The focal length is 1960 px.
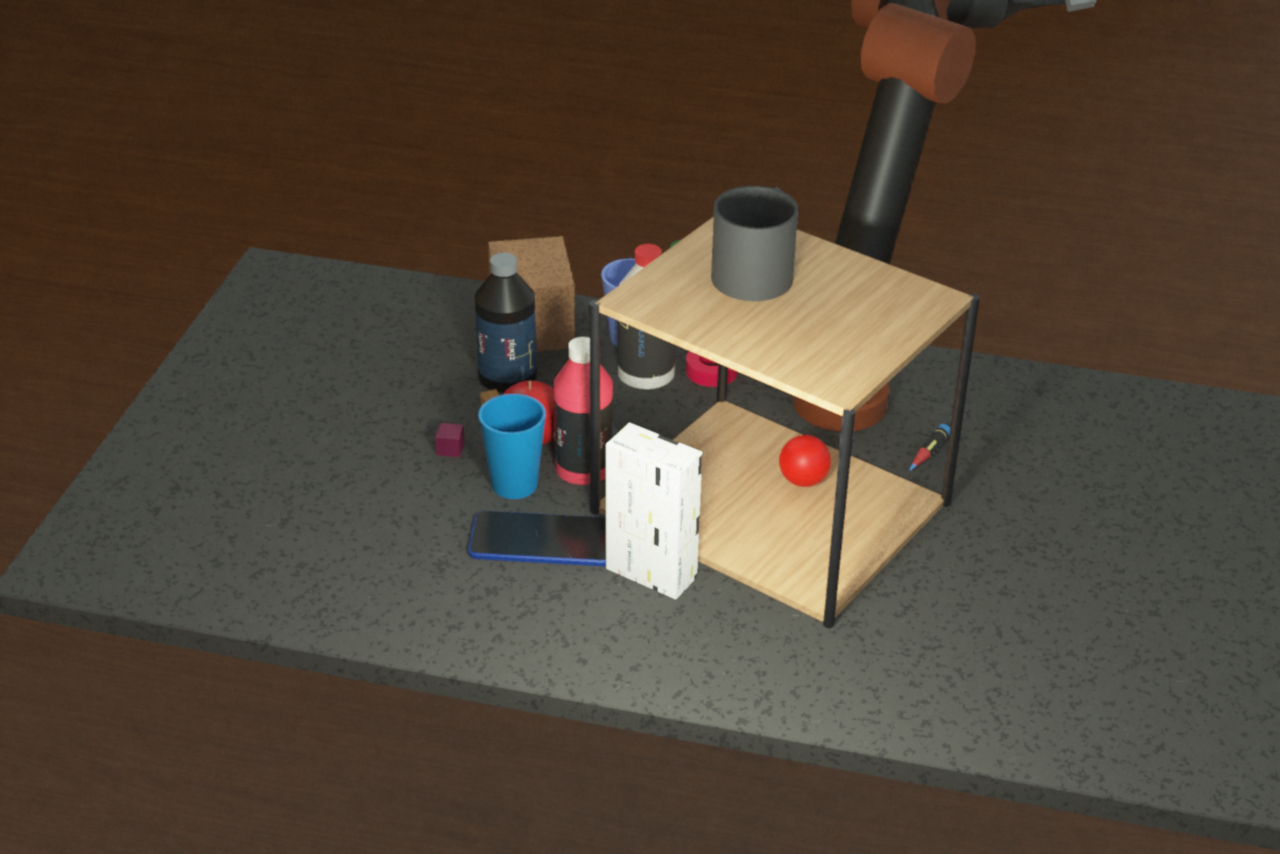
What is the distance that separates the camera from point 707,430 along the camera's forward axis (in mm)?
2227

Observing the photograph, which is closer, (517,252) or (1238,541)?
(1238,541)

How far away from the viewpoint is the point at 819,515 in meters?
2.110

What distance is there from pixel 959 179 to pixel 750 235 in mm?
2538

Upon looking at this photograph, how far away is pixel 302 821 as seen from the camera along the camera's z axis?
2860mm

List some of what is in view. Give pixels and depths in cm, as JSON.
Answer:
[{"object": "bottle", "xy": [505, 327], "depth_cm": 223.7}, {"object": "box", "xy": [653, 510], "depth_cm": 196.1}]

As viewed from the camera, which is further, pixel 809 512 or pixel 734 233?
pixel 809 512

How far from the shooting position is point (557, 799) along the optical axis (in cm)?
289.9

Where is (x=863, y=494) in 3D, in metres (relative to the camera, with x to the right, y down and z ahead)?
(0.244, 0.074, 2.139)

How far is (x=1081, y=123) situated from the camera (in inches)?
180.00

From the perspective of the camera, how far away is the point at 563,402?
210.1cm

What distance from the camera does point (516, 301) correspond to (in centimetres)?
222.8

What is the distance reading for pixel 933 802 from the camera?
290.4 cm

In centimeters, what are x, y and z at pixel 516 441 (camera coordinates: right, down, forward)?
(-13.1, 1.5, 207.9)

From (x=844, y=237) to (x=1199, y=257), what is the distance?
2.187 meters

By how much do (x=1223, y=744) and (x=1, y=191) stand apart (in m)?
3.198

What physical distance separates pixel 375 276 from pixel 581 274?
5.130ft
